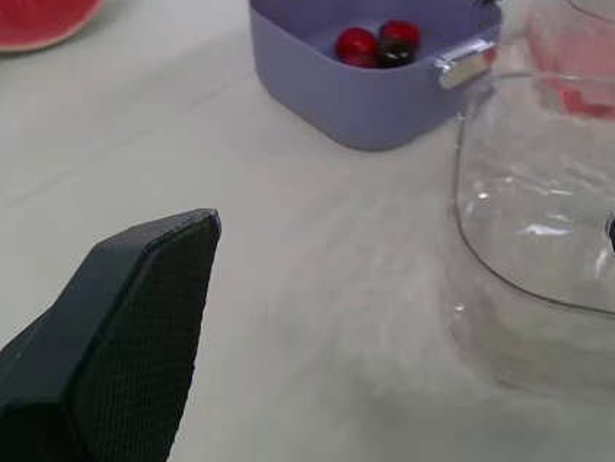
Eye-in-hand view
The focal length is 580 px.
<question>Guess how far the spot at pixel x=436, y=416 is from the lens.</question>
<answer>23.5 centimeters</answer>
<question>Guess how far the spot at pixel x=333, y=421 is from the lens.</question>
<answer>23.6 centimeters</answer>
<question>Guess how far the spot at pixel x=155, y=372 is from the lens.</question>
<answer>7.5 centimeters</answer>
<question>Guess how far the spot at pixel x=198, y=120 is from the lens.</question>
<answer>37.7 centimeters</answer>
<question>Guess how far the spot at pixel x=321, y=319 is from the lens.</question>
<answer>26.8 centimeters</answer>
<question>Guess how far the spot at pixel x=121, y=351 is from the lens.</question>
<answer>6.7 centimeters</answer>
